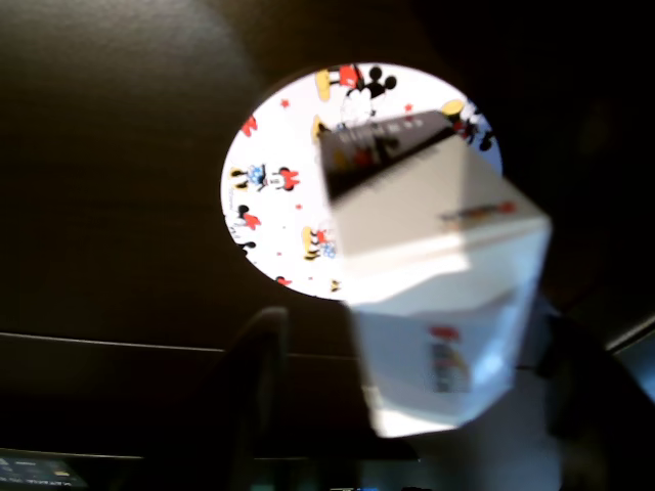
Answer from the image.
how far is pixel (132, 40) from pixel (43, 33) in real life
approximately 0.040 metres
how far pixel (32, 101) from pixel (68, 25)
approximately 0.041 metres
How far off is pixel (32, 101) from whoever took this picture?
approximately 0.115 metres
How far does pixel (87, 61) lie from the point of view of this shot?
approximately 0.110 metres
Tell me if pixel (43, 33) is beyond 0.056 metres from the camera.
yes
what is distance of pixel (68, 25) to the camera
approximately 0.103 metres
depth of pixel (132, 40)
approximately 0.107 metres
